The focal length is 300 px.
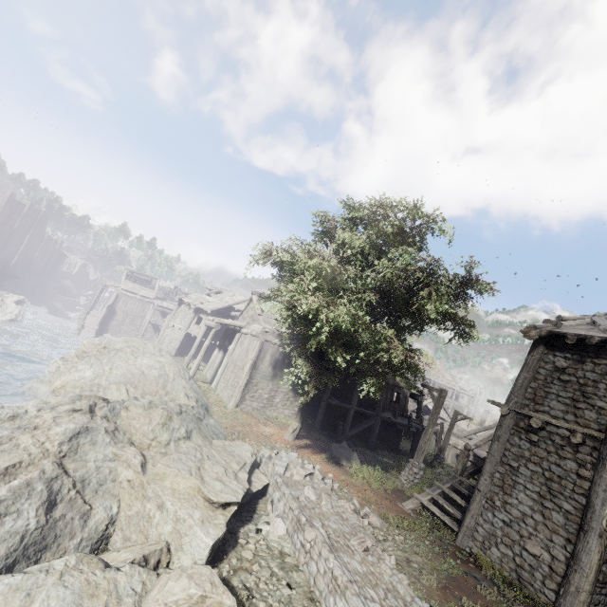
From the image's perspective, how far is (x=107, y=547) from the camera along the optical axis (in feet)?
22.2

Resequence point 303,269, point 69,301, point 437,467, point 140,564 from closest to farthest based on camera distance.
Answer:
point 140,564 < point 303,269 < point 437,467 < point 69,301

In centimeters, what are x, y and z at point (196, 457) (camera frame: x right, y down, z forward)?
(-314, 453, 892)

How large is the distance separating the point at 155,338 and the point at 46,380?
29.7 meters

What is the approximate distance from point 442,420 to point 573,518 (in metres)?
36.8

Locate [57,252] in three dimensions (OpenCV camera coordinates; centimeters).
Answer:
(-5504, -1135, 6788)

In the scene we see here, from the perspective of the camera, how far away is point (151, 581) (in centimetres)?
532

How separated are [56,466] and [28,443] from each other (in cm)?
81

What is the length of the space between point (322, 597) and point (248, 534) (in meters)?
2.37

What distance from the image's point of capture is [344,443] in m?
16.3

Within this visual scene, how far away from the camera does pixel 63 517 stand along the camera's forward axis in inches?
244

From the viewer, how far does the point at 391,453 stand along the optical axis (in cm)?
2211

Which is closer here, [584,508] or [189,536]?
[189,536]

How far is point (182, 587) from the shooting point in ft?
16.3

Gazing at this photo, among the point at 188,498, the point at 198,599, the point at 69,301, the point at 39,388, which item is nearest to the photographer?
the point at 198,599

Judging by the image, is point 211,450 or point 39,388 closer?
point 211,450

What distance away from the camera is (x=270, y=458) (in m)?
12.5

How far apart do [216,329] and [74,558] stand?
19384mm

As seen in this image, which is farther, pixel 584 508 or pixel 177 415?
pixel 177 415

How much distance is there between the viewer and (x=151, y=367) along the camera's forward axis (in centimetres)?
1680

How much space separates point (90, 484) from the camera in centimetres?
718

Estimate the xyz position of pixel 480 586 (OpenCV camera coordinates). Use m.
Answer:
(4.66, 7.46, 8.00)

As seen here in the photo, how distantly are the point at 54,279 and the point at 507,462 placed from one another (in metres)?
92.8
